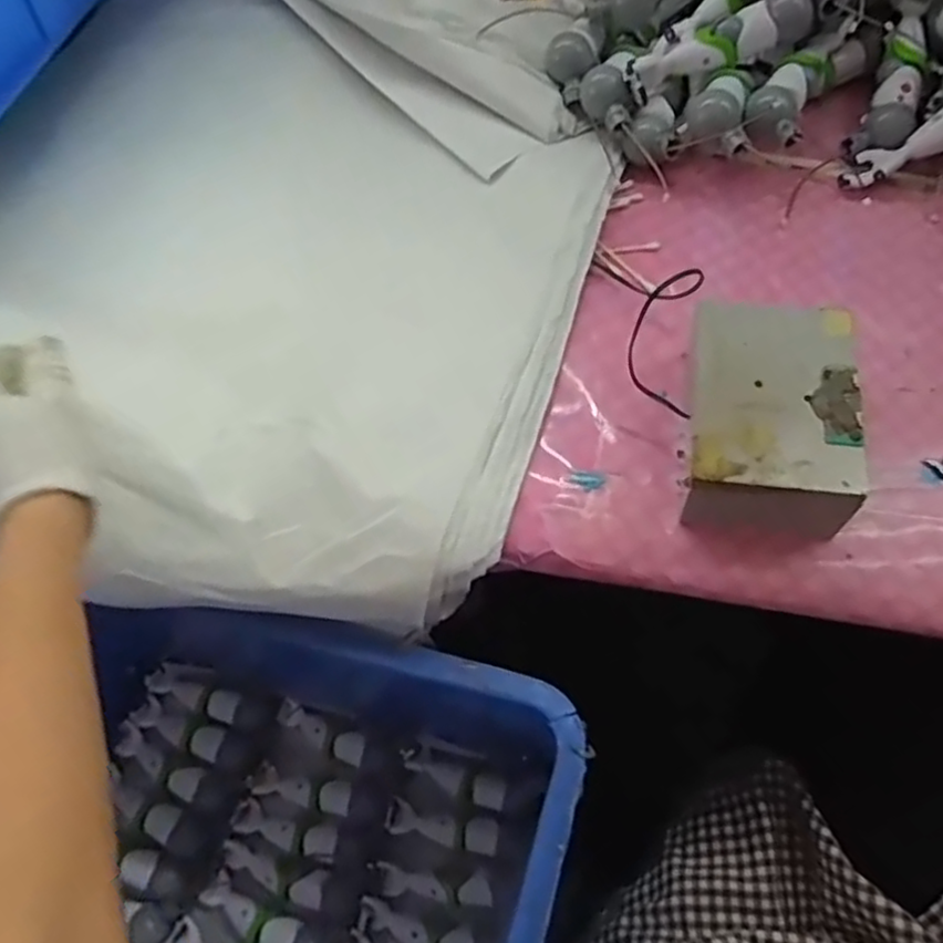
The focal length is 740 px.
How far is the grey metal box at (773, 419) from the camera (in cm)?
43.1
